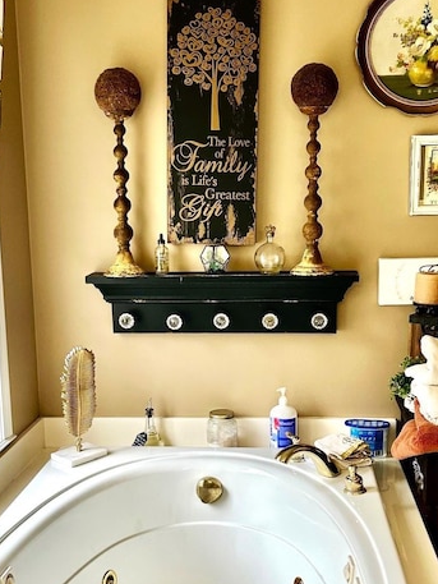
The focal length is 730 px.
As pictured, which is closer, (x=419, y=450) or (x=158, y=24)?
(x=419, y=450)

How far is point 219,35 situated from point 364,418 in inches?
55.9

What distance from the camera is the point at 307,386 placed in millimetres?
2633

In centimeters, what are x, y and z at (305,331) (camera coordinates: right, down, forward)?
(31, 14, 257)

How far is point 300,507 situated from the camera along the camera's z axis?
7.11ft

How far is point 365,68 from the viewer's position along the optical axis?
248 centimetres

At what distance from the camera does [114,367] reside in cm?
268

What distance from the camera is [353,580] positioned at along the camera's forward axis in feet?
5.59

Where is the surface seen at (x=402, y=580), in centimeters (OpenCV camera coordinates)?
(41, 64, 158)

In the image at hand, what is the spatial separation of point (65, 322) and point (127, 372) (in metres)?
0.29

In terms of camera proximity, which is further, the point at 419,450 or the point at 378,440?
the point at 378,440

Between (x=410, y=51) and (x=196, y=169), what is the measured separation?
803 mm

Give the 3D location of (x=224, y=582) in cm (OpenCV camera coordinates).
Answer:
(2, 96, 234)

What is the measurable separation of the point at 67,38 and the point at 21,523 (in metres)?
1.63

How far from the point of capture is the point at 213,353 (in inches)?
104

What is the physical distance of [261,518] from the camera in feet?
7.51

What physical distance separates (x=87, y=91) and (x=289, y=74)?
27.6 inches

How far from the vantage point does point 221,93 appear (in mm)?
2529

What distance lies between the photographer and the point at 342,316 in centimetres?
259

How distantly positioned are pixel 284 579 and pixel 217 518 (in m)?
0.29

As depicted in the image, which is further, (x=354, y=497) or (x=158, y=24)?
(x=158, y=24)
